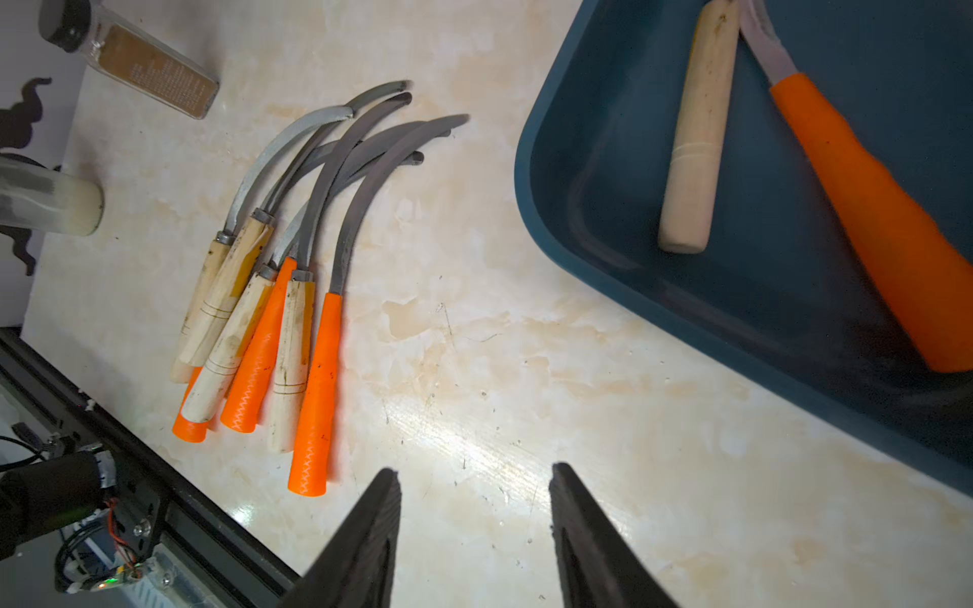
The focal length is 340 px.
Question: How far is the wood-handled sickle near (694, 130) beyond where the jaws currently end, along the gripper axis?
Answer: 13.5 centimetres

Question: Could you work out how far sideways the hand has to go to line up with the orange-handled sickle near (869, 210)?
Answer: 18.3 centimetres to the right

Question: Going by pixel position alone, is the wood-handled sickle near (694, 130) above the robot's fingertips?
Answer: yes

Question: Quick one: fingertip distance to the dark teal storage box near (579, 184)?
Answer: 18.1 centimetres

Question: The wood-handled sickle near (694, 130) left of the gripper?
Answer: no

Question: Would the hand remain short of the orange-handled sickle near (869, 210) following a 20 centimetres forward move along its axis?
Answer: no

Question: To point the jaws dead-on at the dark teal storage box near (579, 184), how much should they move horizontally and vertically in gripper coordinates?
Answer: 6.4 centimetres to the right; 5.0 centimetres up

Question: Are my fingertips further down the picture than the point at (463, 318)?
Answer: yes

